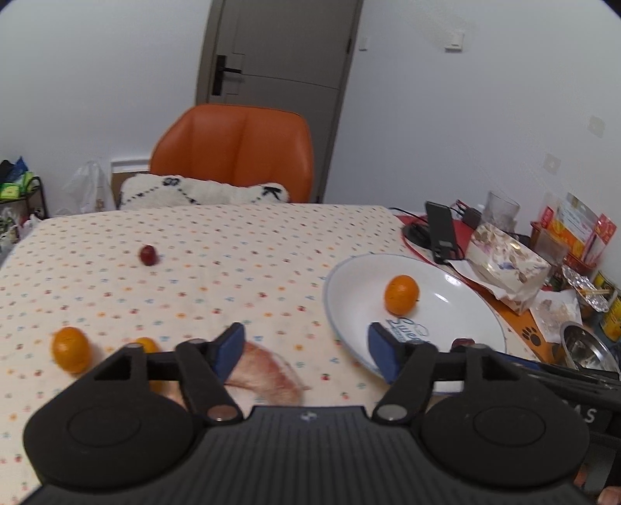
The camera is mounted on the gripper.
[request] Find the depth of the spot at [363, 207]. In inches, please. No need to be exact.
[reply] 23in from the camera.
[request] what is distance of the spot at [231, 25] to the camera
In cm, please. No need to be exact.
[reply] 112cm, roughly.
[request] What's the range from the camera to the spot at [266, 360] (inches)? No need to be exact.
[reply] Close to 8in.
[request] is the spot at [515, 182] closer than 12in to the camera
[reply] no
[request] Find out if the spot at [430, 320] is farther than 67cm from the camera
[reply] no
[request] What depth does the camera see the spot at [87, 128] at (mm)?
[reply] 1123mm, roughly.
